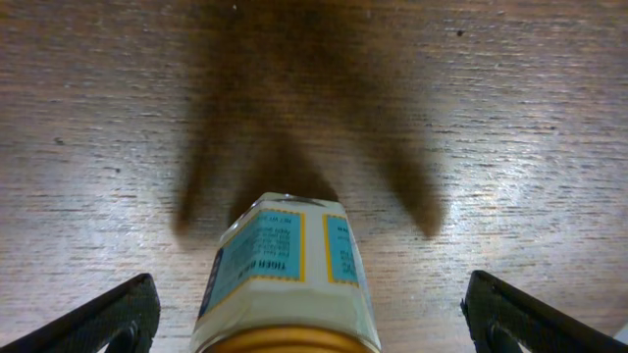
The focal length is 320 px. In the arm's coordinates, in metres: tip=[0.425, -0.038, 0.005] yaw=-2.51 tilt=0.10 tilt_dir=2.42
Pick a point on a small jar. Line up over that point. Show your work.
Small jar: at (287, 282)
Going straight down, the gripper lands at: (311, 255)
Offset right in the picture ≈ -0.005 m
Offset up in the picture ≈ 0.027 m (measured parallel to the ground, though from here the point appears below the landing spot)
Picture right, in the arm's axes = (cos(yaw), sin(yaw)) = (cos(-2.51), sin(-2.51)) = (-0.807, -0.590)
Picture up, in the arm's axes = (-sin(yaw), cos(yaw)) = (0.590, -0.807)
Move = offset right × picture right + offset up × picture up = -0.005 × (-0.807, -0.590) + 0.027 × (0.590, -0.807) = (0.020, -0.019) m
New position = tip + move = (0.425, -0.038) + (0.020, -0.019) = (0.445, -0.057) m
Length of the move = √(0.020² + (-0.019)²) = 0.028 m
Lined up before the move (within 0.02 m)? 0.028 ≥ 0.02, so no
